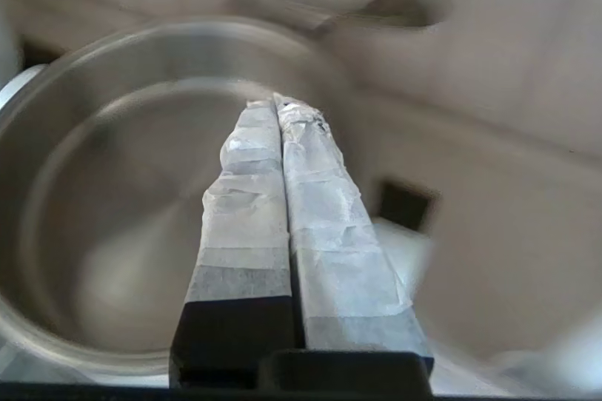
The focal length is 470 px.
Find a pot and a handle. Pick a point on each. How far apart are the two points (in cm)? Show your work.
Pot: pixel (91, 169), depth ≈ 47.4 cm
Handle: pixel (28, 76), depth ≈ 45.7 cm
Difference across the image ≈ 10.7 cm
Depth difference = 47.4 - 45.7 = 1.7 cm
Distance = √(difference across the image² + depth difference²) = √(10.7² + 1.7²) = 10.8 cm
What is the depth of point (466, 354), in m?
0.349
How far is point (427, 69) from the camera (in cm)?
43.6
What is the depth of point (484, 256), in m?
0.393
